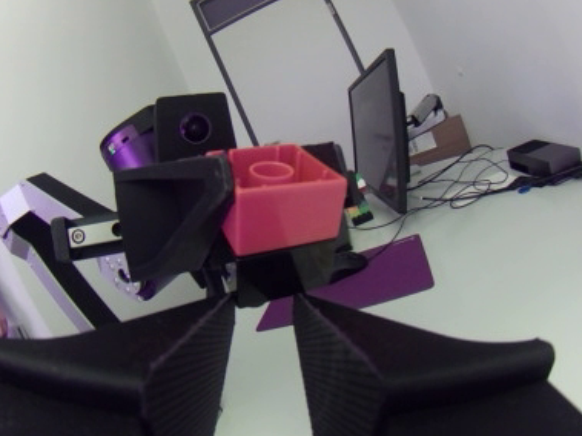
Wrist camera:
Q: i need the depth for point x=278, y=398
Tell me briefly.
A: Depth: 0.45 meters.
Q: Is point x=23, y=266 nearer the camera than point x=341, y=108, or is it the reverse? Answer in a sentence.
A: Point x=23, y=266 is closer to the camera.
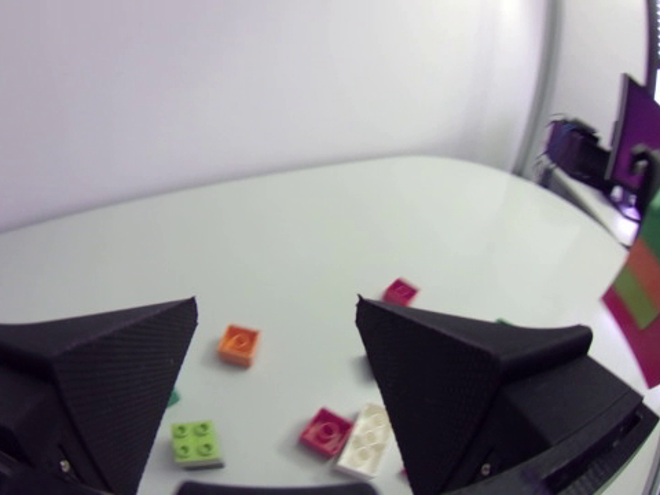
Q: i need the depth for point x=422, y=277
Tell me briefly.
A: Depth: 0.41 meters.
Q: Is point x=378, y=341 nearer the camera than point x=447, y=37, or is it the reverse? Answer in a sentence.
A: Point x=378, y=341 is closer to the camera.
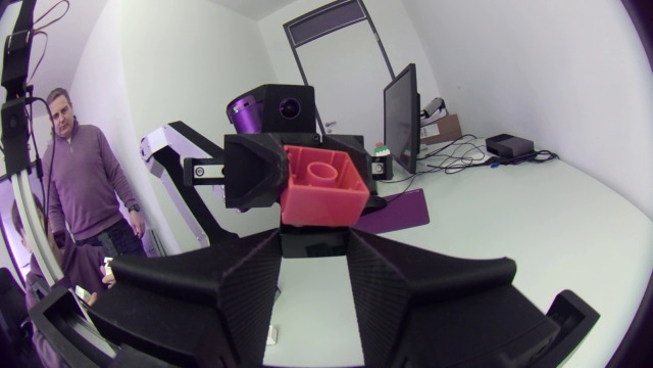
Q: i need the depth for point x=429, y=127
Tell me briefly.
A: Depth: 1.97 meters.
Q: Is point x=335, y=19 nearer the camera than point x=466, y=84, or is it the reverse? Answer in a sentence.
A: Point x=466, y=84 is closer to the camera.
